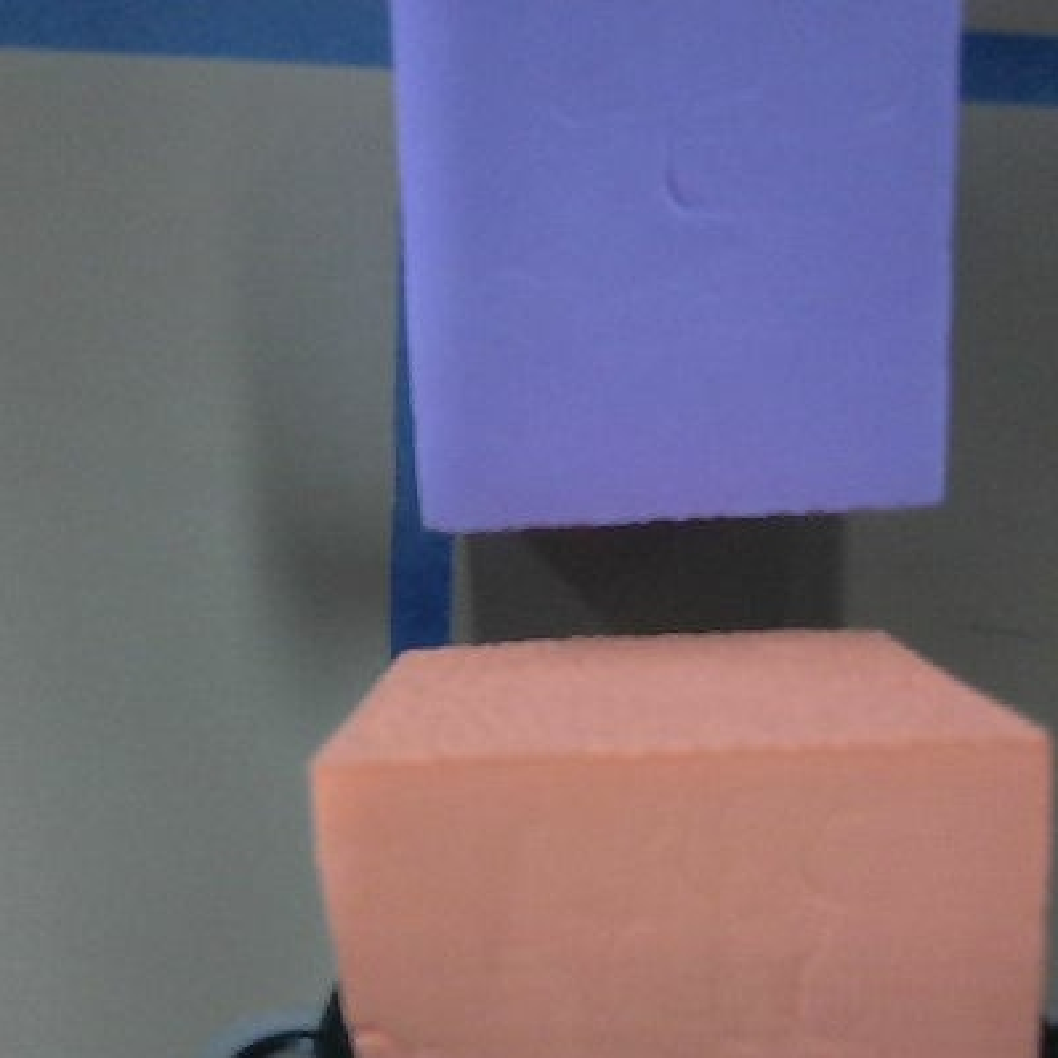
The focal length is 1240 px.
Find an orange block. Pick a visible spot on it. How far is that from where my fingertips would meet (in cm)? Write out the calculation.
Where the fingertips would meet: at (661, 935), depth ≈ 15.9 cm
Orange block: at (689, 905), depth ≈ 10.0 cm
Forward = object depth − fingertip depth = 10.0 − 15.9 = -5.9 cm
Right of the fingertips ≈ -0.2 cm
Down from the fingertips ≈ -1.7 cm
Total distance = √(forward² + right² + down²) = √((-5.9)² + (-0.2)² + (-1.7)²) = 6.1 cm
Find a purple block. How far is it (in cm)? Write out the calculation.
Location: (676, 206)
Opposite edges: (408, 265), (950, 265)
Apparent span = 950 − 408 = 542 px
True span ≈ 5.8 cm
Depth = focal length × true span / apparent span = 1240 × 5.8 / 542 = 13.3 cm
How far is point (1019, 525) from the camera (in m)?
0.202
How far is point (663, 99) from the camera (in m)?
0.128
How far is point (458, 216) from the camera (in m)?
0.130
